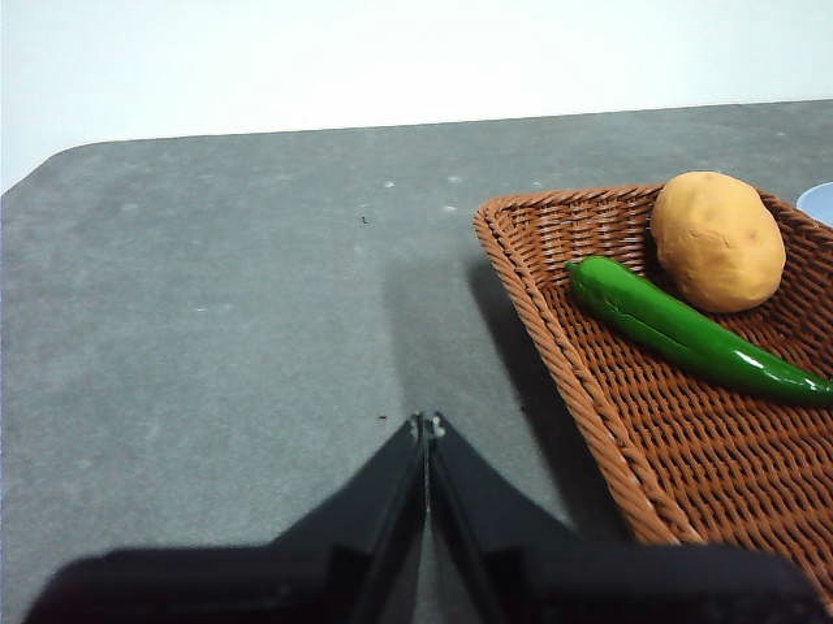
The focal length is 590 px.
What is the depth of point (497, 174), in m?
0.595
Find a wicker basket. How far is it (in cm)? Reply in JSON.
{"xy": [704, 462], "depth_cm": 26.0}
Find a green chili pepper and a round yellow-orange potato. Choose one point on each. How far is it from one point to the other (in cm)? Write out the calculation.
Green chili pepper: at (655, 319), depth ~ 31.4 cm
Round yellow-orange potato: at (716, 233), depth ~ 33.2 cm
Offset across the image ~ 6.3 cm
Depth offset = 33.2 - 31.4 = 1.8 cm
Distance = sqrt(offset across the image**2 + depth offset**2) = sqrt(6.3**2 + 1.8**2) = 6.6 cm
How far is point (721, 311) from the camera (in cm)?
34.8
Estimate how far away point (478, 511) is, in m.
0.087
